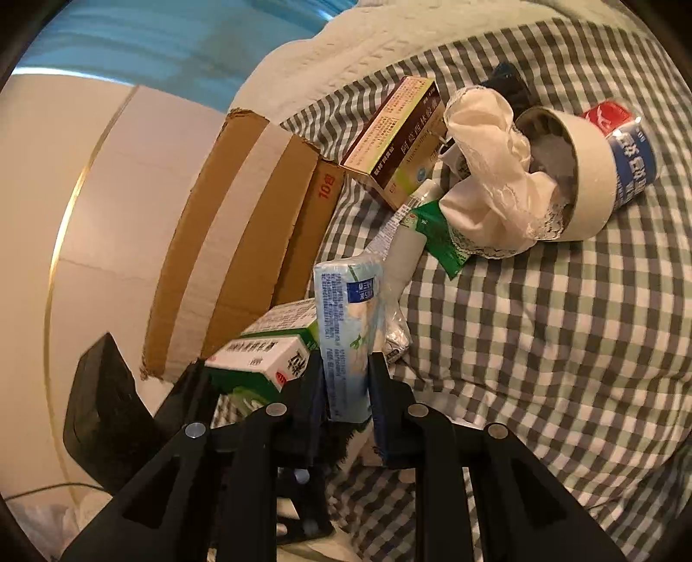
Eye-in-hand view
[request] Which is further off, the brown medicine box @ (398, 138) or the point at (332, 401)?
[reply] the brown medicine box @ (398, 138)
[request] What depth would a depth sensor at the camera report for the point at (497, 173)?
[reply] about 0.102m
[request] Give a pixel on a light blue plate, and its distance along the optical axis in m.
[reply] I don't see the light blue plate anywhere in the frame.
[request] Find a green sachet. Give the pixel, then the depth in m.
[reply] (441, 234), 0.166m
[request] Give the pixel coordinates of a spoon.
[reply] There isn't a spoon in this view.
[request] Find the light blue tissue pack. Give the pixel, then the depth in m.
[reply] (348, 329), 0.101m
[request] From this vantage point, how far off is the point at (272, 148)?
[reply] about 0.229m
